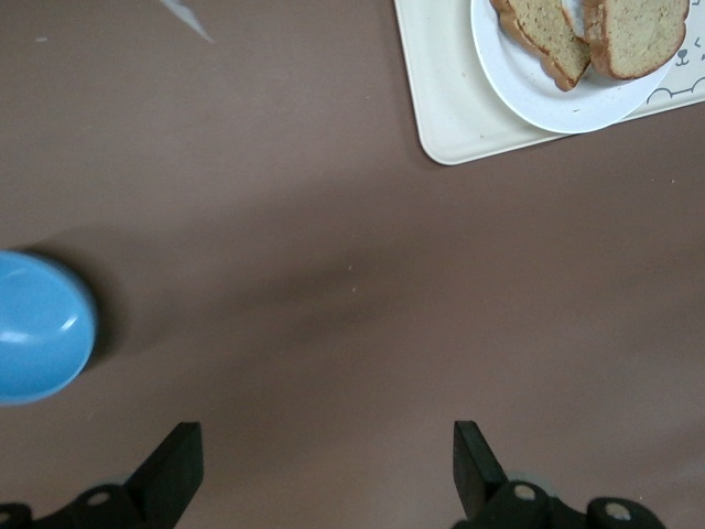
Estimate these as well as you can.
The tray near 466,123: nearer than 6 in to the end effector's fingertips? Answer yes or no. No
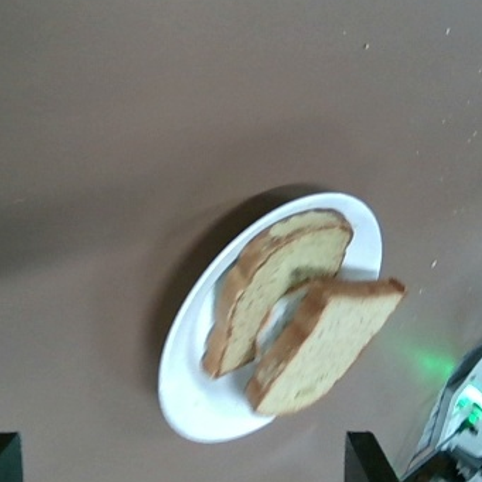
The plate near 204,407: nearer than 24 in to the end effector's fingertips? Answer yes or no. Yes
